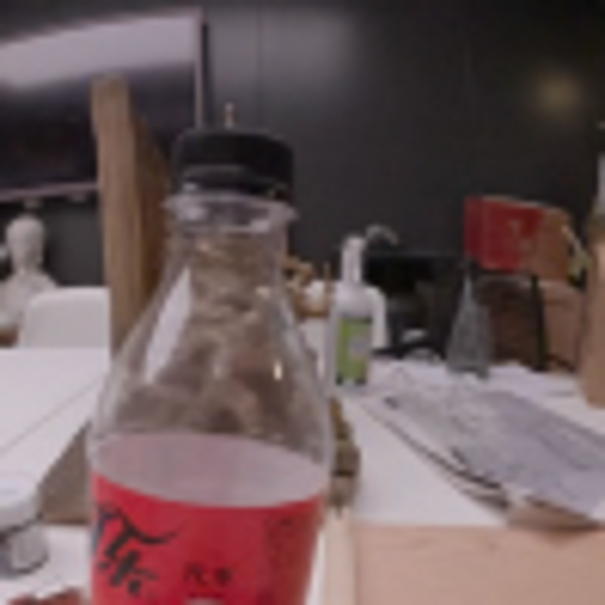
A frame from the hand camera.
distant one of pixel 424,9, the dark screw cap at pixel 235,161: pixel 424,9
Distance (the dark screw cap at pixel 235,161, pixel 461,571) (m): 0.34
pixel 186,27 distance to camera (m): 2.23
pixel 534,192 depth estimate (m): 2.43
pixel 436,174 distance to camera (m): 2.41
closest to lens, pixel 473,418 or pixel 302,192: pixel 473,418
